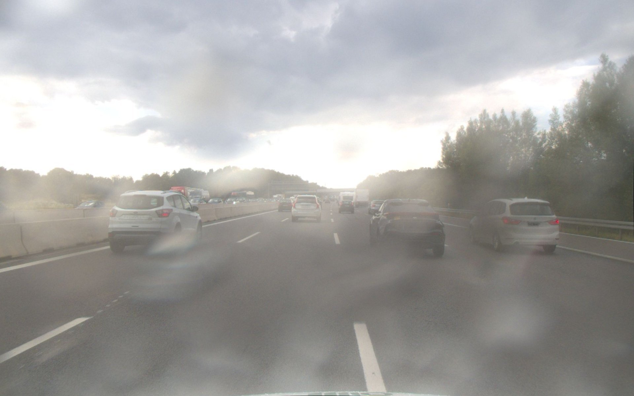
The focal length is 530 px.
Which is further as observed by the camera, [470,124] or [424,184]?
[470,124]

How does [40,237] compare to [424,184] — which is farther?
[40,237]

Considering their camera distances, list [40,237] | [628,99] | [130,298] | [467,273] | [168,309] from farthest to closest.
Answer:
1. [628,99]
2. [40,237]
3. [467,273]
4. [130,298]
5. [168,309]

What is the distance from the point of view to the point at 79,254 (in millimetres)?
14563

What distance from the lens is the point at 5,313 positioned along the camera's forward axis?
719cm

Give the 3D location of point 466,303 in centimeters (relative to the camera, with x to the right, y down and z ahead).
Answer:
(219, 157, 808)

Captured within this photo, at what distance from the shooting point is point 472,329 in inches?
256

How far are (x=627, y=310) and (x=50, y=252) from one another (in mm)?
14217

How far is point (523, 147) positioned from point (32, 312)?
49.1 metres

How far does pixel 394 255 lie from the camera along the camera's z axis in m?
13.1

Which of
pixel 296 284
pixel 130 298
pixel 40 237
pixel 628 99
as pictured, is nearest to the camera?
pixel 130 298

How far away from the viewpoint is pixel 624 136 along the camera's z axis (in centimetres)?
2638

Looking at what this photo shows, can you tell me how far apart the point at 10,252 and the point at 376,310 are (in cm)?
1007

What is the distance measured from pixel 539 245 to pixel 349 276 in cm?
691

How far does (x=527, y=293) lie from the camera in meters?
9.08

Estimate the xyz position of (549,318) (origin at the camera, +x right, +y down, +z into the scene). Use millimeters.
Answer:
(2989, 1556, 7001)

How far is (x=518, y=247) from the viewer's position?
15047 millimetres

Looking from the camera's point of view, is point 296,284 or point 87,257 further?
point 87,257

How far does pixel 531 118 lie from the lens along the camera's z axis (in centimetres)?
5062

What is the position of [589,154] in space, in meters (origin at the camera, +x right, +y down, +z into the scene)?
(15.52, -2.23, 30.94)

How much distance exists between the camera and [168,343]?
582 cm

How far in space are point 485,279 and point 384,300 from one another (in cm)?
337

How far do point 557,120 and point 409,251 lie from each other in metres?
27.5
